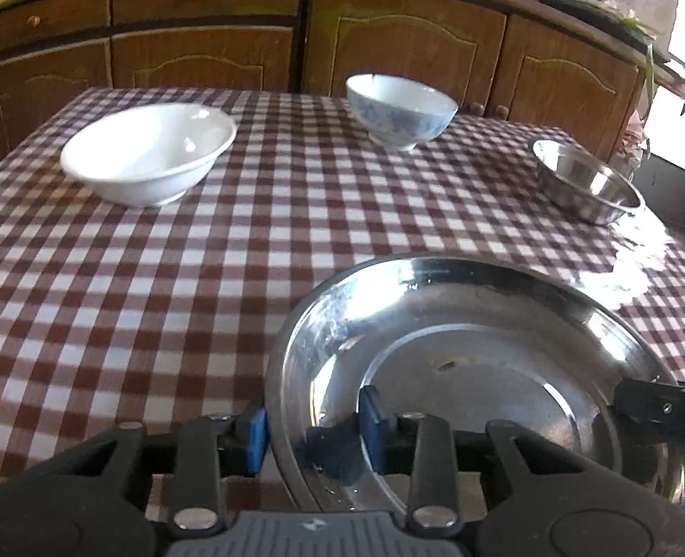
Query: Camera-to-spot at (30, 435) range?
Result: 5.9 in
Query: Is the spot at (106, 477) at less than 1.4 in from the camera? Reply YES or NO.
Result: NO
Query: In this picture, how far from the camera is the spot at (59, 11)?
Result: 20.8 in
Query: Tell me which of the spot at (439, 104) and the spot at (460, 345) sits nearer to the lens.
Result: The spot at (460, 345)
